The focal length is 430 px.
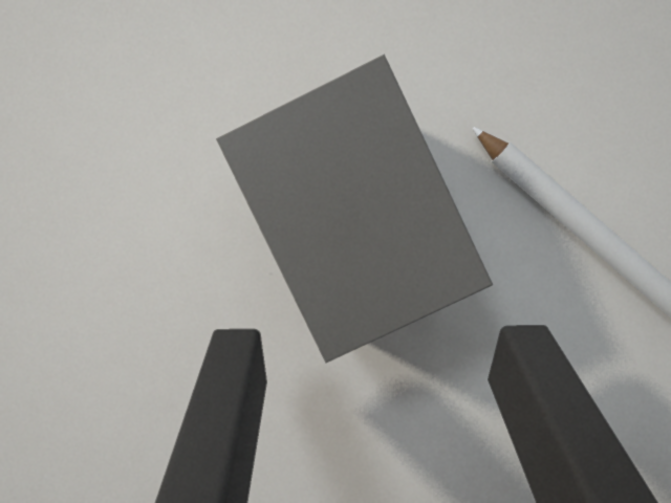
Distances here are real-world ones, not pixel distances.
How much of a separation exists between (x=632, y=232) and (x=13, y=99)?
0.626 ft

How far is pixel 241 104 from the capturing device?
129 mm

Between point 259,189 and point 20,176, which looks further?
point 20,176

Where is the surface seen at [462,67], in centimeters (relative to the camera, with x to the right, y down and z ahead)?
(3.8, -5.4, 12.7)

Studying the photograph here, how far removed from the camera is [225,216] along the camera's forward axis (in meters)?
0.131

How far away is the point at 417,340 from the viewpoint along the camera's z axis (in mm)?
131

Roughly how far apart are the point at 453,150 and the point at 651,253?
0.066 meters

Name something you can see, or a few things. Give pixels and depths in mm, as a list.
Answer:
- block [354,210]: 91 mm

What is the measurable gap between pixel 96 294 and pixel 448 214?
10.9 centimetres

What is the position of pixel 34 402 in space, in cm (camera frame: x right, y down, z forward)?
(-9.5, 4.8, 13.6)

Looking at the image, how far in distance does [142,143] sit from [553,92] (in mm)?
123

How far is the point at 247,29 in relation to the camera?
12.8 centimetres

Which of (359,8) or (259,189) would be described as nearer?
(259,189)

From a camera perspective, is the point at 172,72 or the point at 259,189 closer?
the point at 259,189

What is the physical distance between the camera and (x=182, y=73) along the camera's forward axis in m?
0.129

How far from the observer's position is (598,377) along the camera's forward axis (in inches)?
5.13

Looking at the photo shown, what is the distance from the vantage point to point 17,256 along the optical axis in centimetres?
13.3

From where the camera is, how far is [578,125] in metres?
0.127
